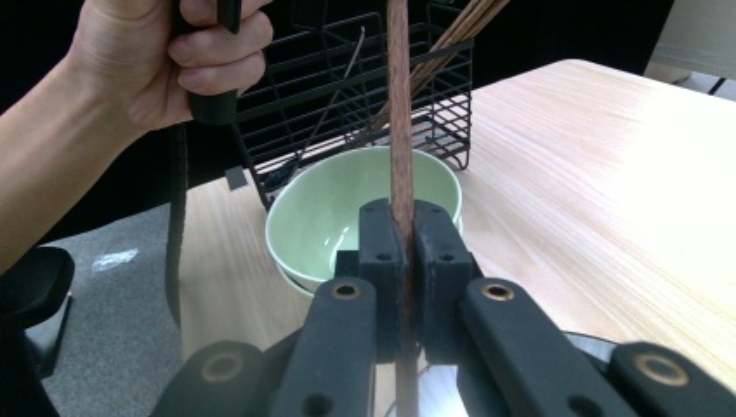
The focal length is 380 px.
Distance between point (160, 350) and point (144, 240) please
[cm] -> 54.5
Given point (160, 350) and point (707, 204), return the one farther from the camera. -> point (160, 350)
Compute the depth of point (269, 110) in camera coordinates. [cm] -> 26.9
